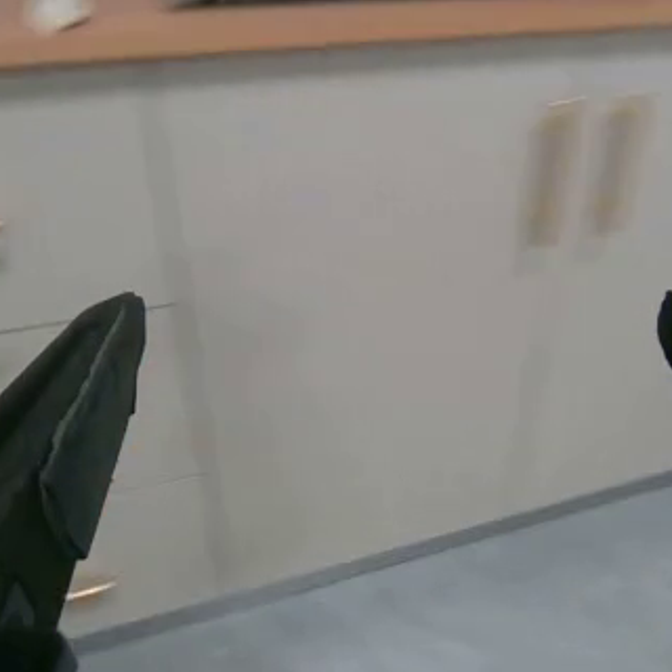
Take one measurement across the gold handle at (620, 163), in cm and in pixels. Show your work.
Real size ≈ 15.8 cm
Edges: (608, 231), (632, 97)
Size in the image = √((632 - 608)² + (231 - 97)²) = 136 px
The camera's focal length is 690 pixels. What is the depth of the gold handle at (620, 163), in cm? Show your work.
Depth = focal length · real size / size in the image = 690 · 15.8 / 136 = 80.2 cm
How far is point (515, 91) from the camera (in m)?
0.67
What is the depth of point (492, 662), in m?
0.91
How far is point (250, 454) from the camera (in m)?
0.81
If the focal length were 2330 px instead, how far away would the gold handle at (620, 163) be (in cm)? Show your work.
Depth = focal length · real size / size in the image = 2330 · 15.8 / 136 = 270.7 cm
